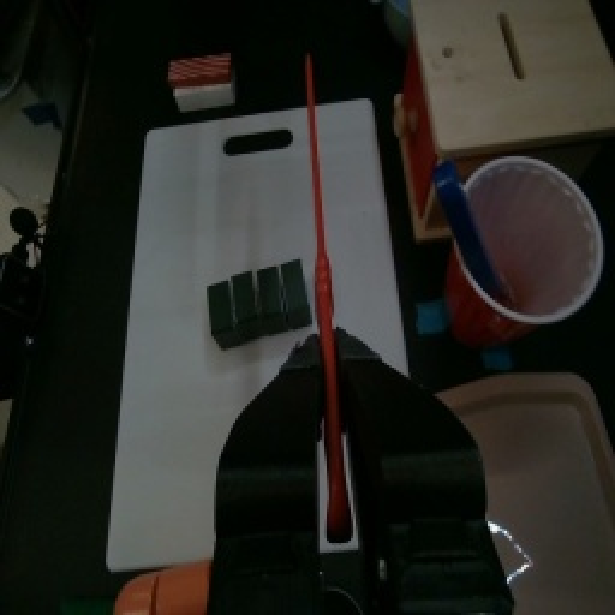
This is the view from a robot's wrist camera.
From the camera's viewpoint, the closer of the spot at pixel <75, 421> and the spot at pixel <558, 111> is the spot at pixel <558, 111>.
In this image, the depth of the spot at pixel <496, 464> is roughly 31.3 centimeters.
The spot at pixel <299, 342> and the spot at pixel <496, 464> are 18.8 centimeters apart.
